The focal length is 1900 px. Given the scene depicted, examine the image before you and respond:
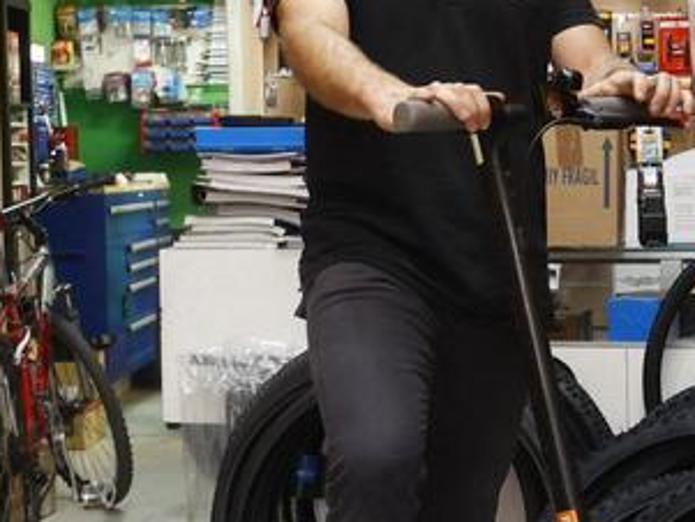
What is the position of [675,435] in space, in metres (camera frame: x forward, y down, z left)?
(3.55, 0.33, -0.62)

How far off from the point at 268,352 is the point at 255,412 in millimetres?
415

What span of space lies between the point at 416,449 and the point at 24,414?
133 inches

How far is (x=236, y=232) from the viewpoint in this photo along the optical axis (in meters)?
4.74

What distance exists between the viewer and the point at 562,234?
523 cm

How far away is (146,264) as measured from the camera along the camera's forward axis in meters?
9.41

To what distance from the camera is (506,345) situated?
2.64 meters

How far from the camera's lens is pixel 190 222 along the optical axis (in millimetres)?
4857

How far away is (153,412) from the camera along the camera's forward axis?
8.78 m

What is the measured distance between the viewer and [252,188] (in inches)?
187

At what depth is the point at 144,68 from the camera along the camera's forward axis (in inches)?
417

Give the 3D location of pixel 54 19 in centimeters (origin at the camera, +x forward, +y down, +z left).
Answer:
(1078, -135, 164)

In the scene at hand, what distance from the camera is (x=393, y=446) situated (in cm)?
244

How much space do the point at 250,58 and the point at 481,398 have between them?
5608 mm

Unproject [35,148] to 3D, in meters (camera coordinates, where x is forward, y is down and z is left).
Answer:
(8.78, -0.51, 1.42)
